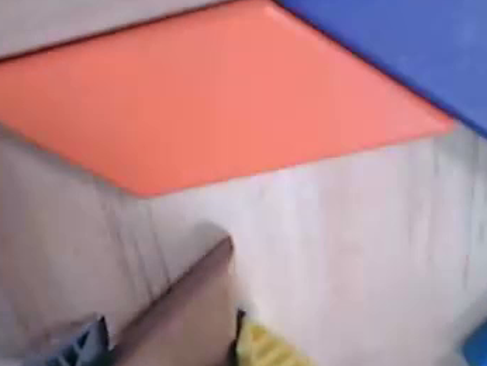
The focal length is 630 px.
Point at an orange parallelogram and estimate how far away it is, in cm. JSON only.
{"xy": [231, 90], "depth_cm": 9.6}
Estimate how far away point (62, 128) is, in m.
0.100
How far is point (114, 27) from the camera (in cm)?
9.2
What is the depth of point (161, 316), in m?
0.120
